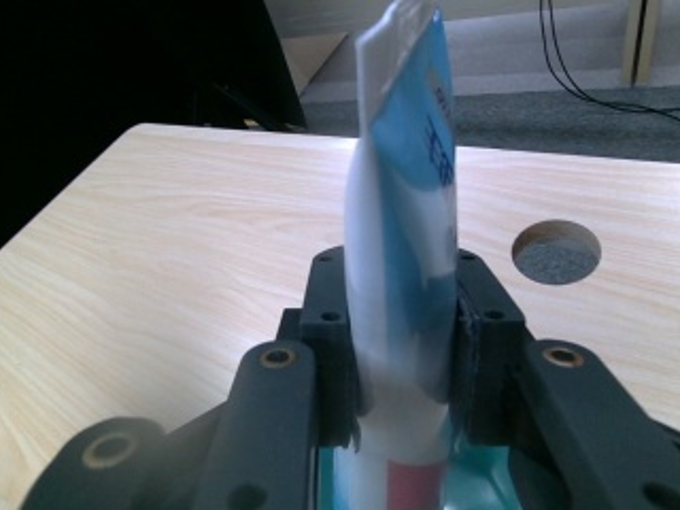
Given the spot at (362,449) and the spot at (649,334), the farther one from the lens is the spot at (649,334).
The camera sees the spot at (30,247) at a depth of 20 inches.
Of the spot at (638,268) and the spot at (192,413), the one with the larger depth is the spot at (192,413).
The scene depth at the spot at (664,273) is 9 inches.
The z-distance from the camera to the spot at (670,349) is 9 inches.
Between the spot at (664,273) and the spot at (30,247), the distance is 23 inches.
